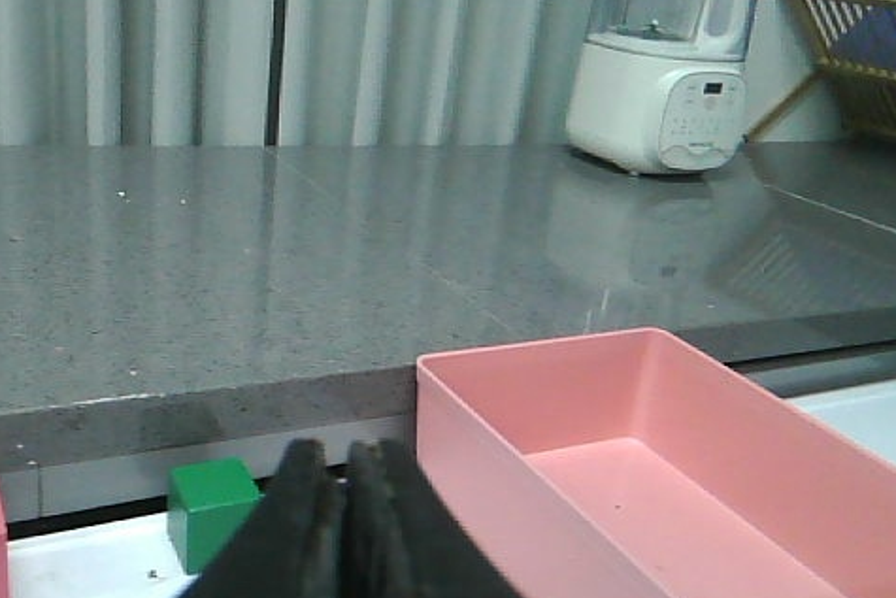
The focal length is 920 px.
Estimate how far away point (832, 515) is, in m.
0.636
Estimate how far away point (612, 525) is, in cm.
67.2
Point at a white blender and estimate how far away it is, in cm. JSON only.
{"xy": [672, 29], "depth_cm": 128.6}
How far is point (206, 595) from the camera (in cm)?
8.1
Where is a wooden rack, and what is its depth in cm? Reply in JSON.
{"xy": [885, 66], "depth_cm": 158.2}
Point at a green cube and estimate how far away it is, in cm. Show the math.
Position in the image: (215, 506)
Edge pixels: (172, 539), (238, 459)
Apparent size = √((238 − 172)² + (539 − 459)²) = 104 px
Actual size ≈ 6.4 cm
Depth = focal length × actual size ÷ apparent size = 920 × 6.4 ÷ 104 = 56.6 cm
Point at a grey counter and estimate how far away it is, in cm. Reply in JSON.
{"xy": [132, 283], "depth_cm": 75.7}
